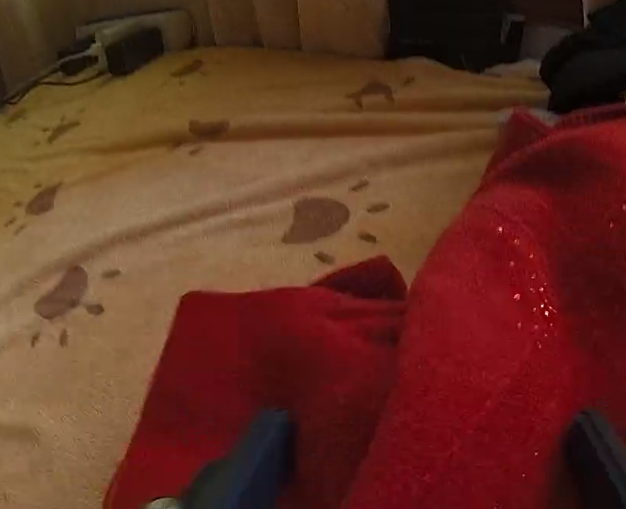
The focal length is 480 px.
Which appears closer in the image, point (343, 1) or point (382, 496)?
point (382, 496)

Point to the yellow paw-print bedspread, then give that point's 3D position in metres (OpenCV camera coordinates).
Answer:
[208, 174], at (-0.075, -0.056, 0.329)

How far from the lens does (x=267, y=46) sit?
18.91 inches

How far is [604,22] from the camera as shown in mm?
242

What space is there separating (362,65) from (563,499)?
1.327ft

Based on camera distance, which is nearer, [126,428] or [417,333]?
[417,333]

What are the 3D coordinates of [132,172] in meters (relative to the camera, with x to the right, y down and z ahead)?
(-0.143, -0.064, 0.354)

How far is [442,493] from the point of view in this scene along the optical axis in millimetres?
88

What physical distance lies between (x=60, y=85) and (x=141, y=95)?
0.687 ft

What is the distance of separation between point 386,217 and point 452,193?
0.044 metres

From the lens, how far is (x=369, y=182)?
0.959ft

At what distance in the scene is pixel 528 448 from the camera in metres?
0.093

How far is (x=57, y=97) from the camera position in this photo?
0.540 meters

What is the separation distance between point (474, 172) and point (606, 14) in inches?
5.74

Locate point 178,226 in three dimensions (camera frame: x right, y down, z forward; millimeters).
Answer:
(-85, -18, 293)

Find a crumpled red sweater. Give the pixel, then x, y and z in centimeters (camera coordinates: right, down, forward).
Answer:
(579, 330), at (7.1, 2.0, 11.3)

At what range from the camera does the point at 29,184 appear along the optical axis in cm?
38.4

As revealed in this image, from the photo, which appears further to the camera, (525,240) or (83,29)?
(83,29)

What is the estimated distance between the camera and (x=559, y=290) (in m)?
0.121
